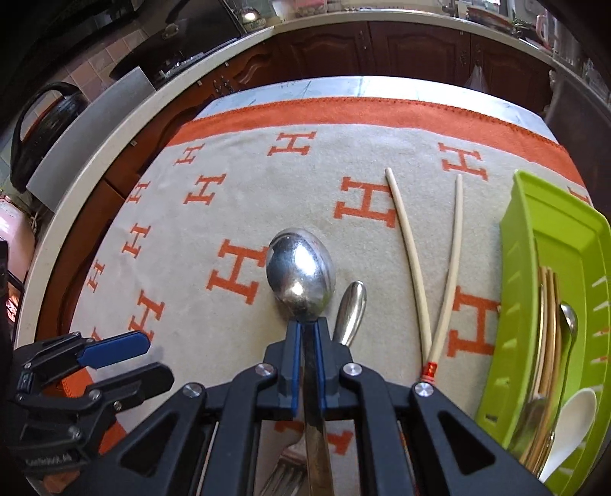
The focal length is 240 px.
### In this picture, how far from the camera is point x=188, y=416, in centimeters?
About 5.3 centimeters

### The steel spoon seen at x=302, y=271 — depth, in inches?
About 5.1 inches

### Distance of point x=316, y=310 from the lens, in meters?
About 0.122 meters

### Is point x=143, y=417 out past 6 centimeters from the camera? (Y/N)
Y

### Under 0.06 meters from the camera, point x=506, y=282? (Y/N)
N

